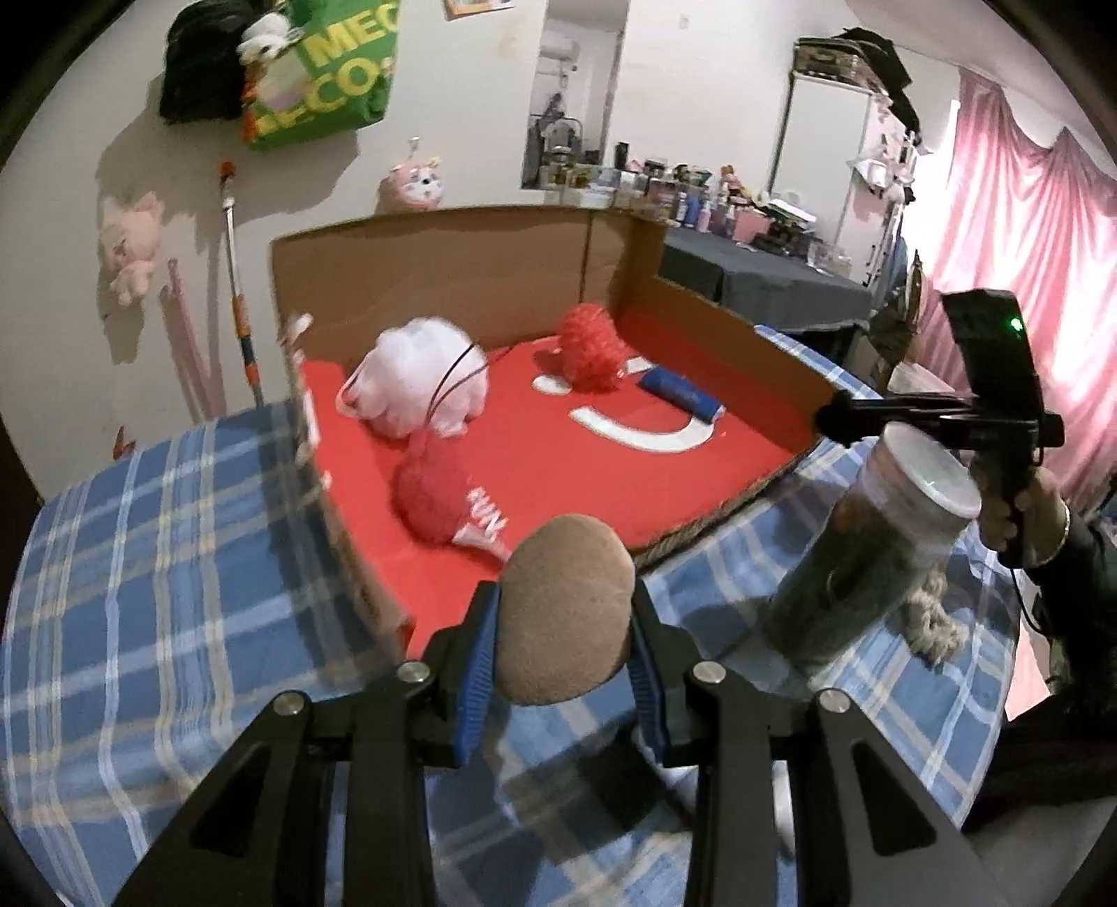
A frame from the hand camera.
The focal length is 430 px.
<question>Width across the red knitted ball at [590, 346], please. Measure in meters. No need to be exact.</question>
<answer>0.06 m</answer>
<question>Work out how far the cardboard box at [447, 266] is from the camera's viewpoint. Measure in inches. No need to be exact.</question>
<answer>12 in</answer>
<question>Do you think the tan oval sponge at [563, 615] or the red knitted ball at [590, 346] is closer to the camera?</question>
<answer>the tan oval sponge</answer>
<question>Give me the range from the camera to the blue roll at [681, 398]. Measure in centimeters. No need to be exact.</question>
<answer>35 cm</answer>
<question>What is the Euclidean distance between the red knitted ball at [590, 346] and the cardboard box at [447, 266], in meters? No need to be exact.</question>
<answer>0.14 m</answer>
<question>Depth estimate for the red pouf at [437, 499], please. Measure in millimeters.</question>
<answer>206 mm</answer>
